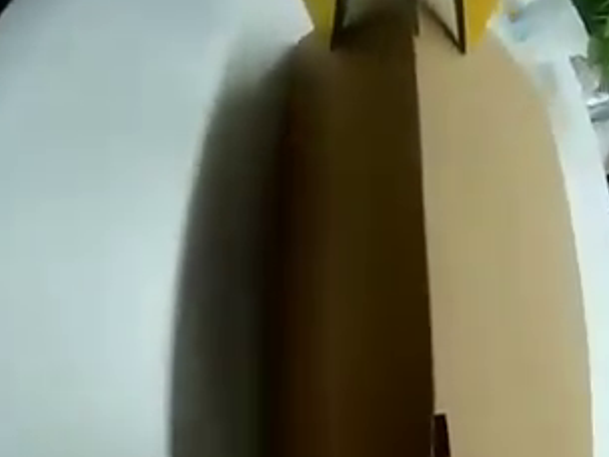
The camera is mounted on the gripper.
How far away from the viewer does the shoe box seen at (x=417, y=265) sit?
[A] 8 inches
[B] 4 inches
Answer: B
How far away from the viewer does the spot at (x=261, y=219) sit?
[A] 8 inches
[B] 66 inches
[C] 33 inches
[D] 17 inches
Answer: A
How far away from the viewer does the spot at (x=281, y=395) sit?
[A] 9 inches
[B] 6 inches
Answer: B
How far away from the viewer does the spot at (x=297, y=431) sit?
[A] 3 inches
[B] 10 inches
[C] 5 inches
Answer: C
